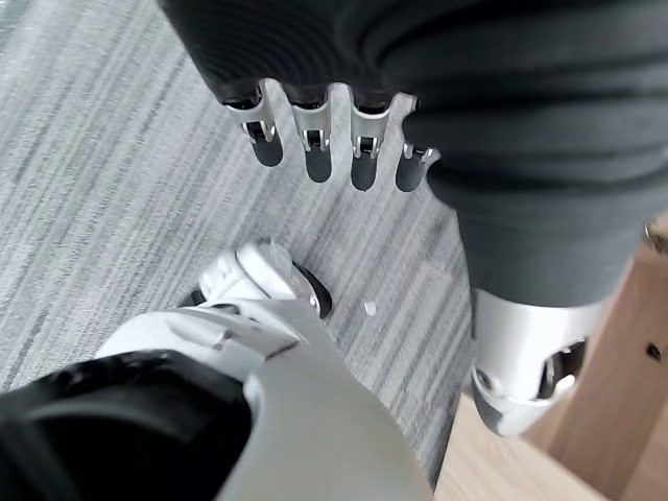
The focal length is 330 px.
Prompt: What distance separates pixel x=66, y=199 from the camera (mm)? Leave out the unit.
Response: 531

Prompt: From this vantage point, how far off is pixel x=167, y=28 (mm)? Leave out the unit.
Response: 546

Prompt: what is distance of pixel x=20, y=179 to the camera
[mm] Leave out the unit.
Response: 518

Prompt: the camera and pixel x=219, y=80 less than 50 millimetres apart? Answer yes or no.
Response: No

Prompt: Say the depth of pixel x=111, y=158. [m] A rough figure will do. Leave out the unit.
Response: 0.54

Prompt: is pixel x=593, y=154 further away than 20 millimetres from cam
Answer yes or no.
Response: Yes

